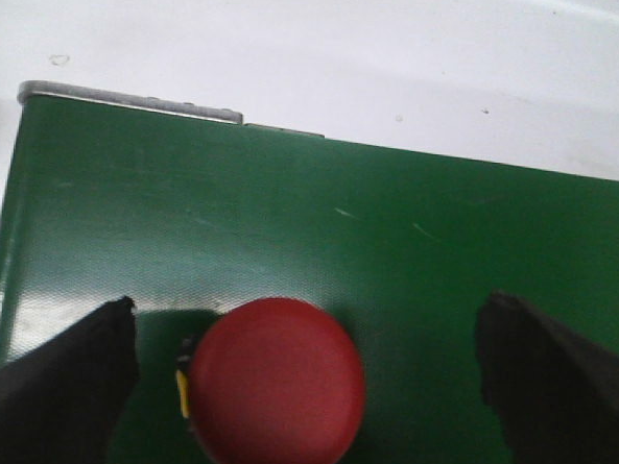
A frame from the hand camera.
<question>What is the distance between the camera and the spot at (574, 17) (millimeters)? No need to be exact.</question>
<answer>Around 330 millimeters</answer>
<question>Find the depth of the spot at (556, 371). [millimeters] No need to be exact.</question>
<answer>Around 83 millimeters</answer>
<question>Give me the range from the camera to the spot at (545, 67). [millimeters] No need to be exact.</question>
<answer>Around 317 millimeters</answer>
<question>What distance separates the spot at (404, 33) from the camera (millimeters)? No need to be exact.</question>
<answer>Around 301 millimeters</answer>
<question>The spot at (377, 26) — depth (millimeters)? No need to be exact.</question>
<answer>Around 298 millimeters</answer>
